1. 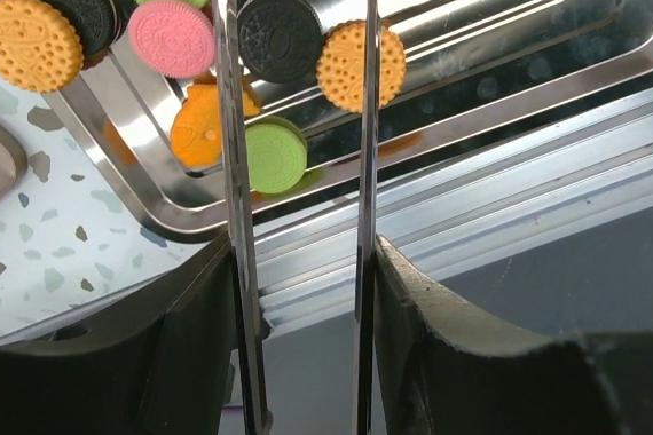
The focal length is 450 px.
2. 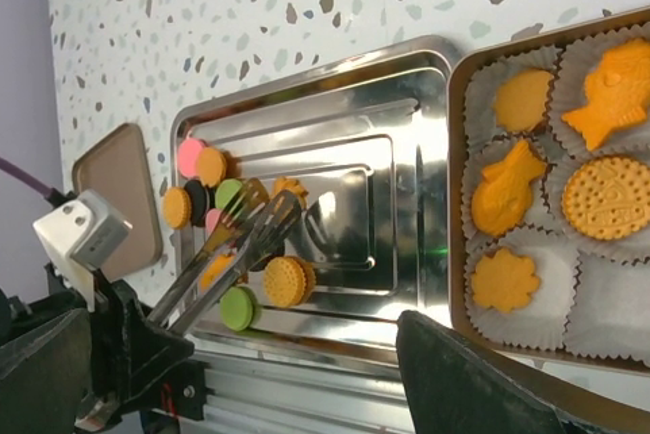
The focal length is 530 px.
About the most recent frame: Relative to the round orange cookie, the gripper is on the left.
